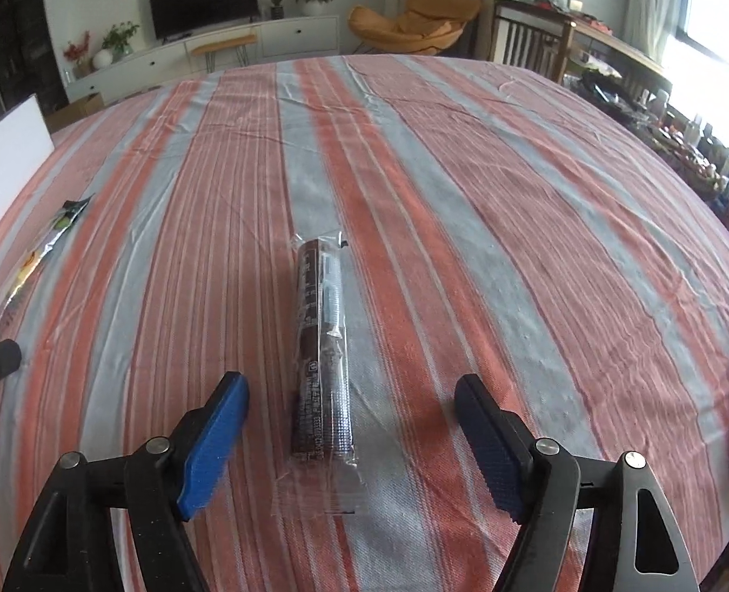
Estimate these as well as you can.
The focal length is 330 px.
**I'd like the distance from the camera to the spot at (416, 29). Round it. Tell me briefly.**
Somewhere near 149 cm.

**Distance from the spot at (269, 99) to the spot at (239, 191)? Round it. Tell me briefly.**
Around 18 cm, point to point.

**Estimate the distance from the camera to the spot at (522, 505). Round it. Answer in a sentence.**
It's 6 cm away.

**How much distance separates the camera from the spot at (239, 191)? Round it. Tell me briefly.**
Maybe 20 cm.

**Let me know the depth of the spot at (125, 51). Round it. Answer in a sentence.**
The depth is 160 cm.

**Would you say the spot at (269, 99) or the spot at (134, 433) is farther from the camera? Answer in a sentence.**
The spot at (269, 99) is further away.

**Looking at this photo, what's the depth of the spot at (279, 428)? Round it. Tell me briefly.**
Close to 11 cm.

